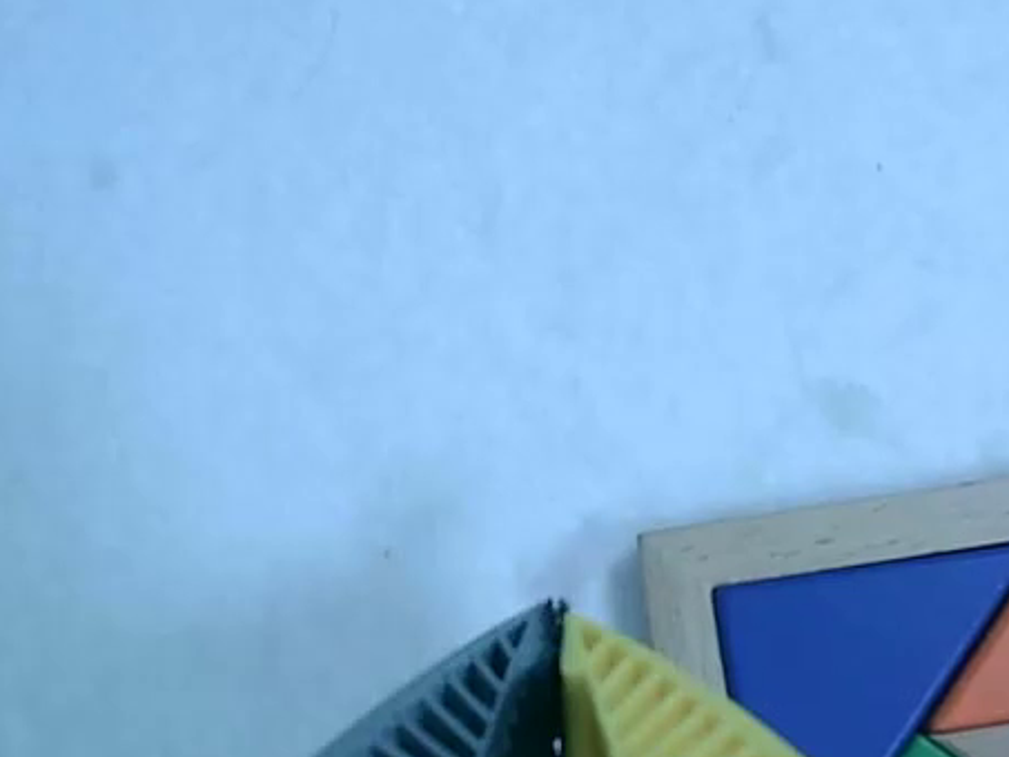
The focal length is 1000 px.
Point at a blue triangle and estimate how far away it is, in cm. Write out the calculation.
Position in the image: (845, 655)
Opposite edges: (873, 566), (900, 751)
Apparent size = √((900 − 873)² + (751 − 566)²) = 187 px
Real size ≈ 2.6 cm
Distance from the camera = focal length × real size ÷ apparent size = 1000 × 2.6 ÷ 187 = 13.9 cm
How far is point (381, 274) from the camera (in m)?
0.172
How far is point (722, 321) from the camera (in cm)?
16.8
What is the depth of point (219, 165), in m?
0.178
